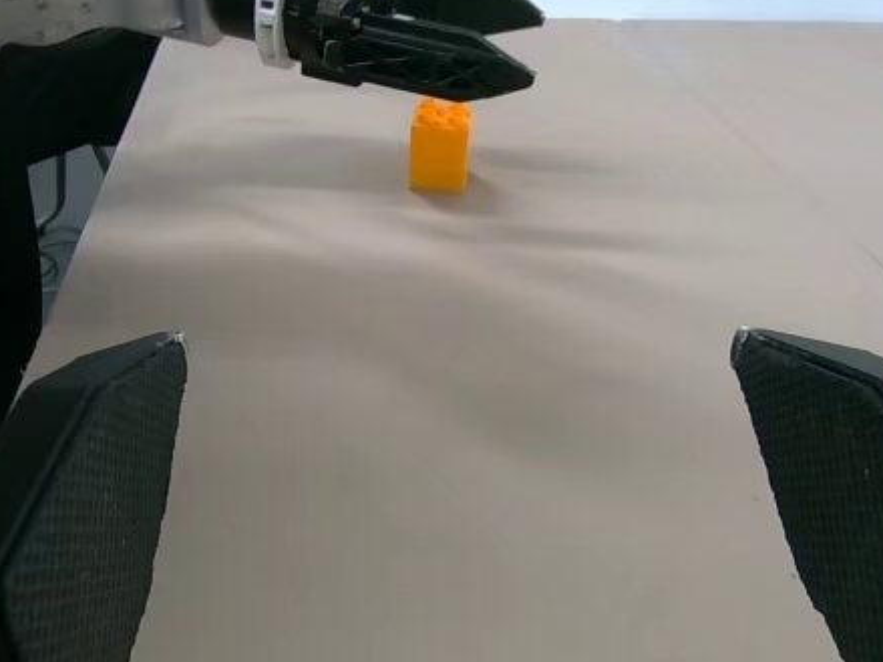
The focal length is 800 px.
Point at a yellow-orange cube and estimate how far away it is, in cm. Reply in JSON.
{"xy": [441, 141], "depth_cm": 39.9}
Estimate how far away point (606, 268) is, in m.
0.36
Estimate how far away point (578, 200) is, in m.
0.41
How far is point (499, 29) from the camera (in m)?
0.40
